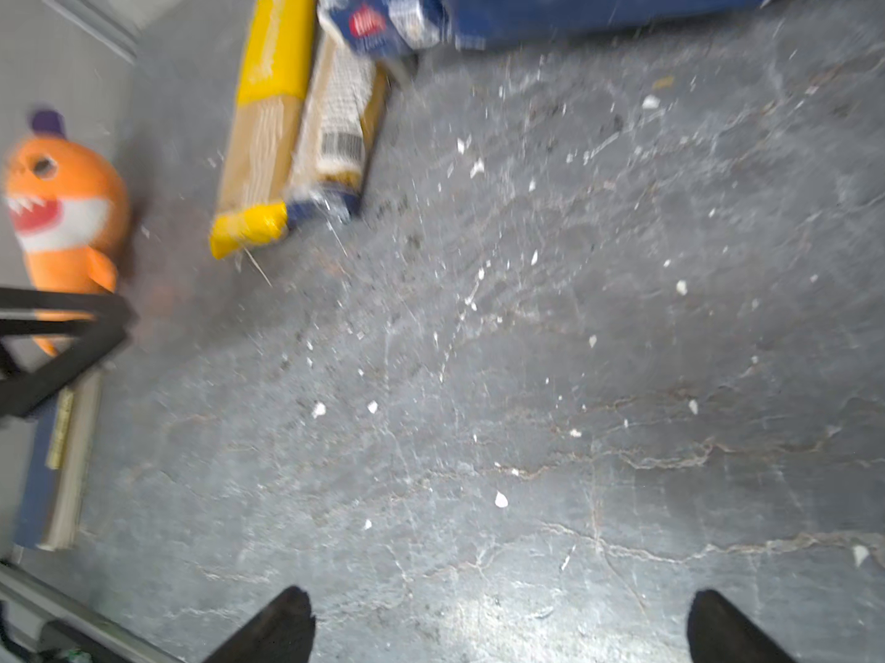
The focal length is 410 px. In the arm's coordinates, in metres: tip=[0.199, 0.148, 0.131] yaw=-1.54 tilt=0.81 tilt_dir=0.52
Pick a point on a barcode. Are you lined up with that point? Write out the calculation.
Barcode: at (340, 145)
Spot straight below the gripper: (609, 531)
Offset right in the image ~ -0.175 m
Offset up in the image ~ 0.250 m
Image right, in the arm's axes = (cos(yaw), sin(yaw)) = (cos(-1.54), sin(-1.54)) = (0.031, -1.000)
Image up, in the arm's axes = (-sin(yaw), cos(yaw)) = (1.000, 0.031)
Move = offset right * image right + offset up * image up = -0.175 * (0.031, -1.000) + 0.250 * (1.000, 0.031) = (0.245, 0.183) m
Target = tip + move = (0.199, 0.148) + (0.245, 0.183) = (0.444, 0.331) m
Distance to move = sqrt(0.245**2 + 0.183**2) = 0.306 m
Lined up (within 0.02 m)? 0.306 >= 0.02, so no
